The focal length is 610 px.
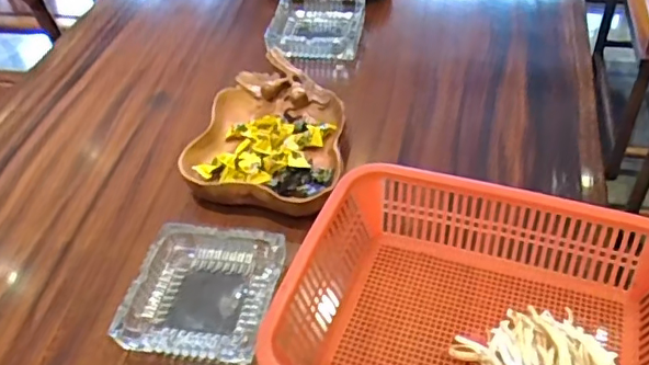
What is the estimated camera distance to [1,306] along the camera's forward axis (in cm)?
76.0

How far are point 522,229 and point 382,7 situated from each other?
2.198 feet

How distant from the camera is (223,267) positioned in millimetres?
730

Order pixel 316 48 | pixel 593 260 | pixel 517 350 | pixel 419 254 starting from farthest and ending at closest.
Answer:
pixel 316 48 > pixel 419 254 > pixel 593 260 > pixel 517 350

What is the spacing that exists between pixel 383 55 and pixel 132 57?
0.430 meters

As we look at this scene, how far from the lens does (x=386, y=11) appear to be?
1201 millimetres

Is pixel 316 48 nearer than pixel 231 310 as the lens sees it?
No

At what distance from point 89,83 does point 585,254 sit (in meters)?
0.816

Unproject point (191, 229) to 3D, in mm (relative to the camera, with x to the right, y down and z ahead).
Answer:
(-152, 54, 730)

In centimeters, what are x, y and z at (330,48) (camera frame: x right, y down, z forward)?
(1.0, -21.7, 98.7)

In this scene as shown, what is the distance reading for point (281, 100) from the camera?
2.970 ft

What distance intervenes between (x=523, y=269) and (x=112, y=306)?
0.463 metres

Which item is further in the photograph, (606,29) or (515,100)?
(606,29)

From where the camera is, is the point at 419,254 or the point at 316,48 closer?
the point at 419,254

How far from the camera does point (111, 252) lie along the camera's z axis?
77.0 centimetres

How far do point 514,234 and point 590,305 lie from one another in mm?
110

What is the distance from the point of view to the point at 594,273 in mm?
648

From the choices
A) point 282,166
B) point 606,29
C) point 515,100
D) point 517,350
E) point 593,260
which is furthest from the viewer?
point 606,29

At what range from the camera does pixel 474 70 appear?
0.938 metres

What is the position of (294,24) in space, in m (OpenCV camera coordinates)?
(-0.053, -0.282, 1.094)

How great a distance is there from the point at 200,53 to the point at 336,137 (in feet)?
1.208

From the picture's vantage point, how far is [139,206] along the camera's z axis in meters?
0.819

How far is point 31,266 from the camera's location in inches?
31.08
